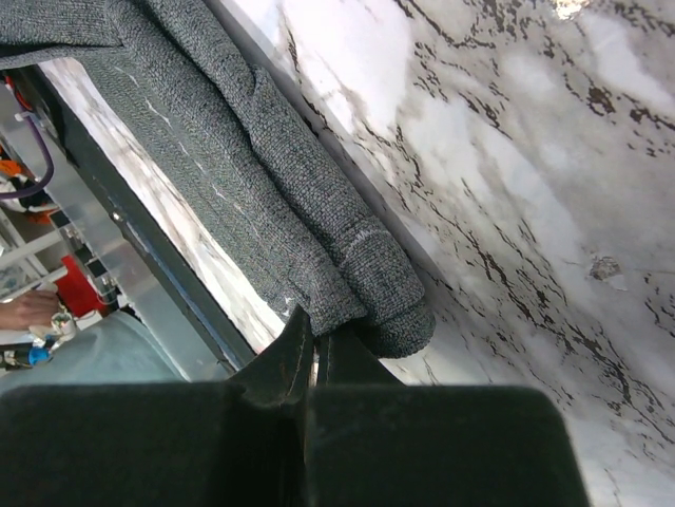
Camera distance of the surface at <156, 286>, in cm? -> 48.7 centimeters
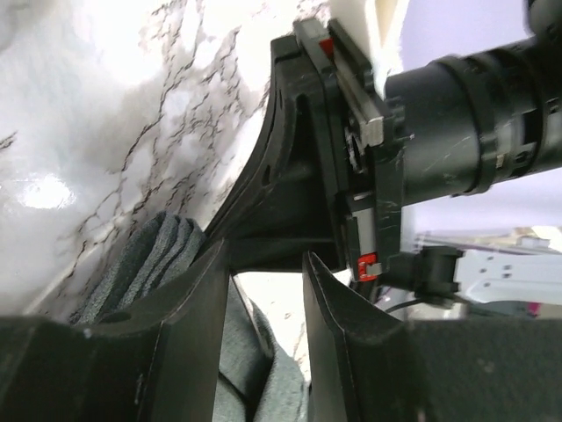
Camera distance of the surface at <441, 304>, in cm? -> 48.6 centimeters
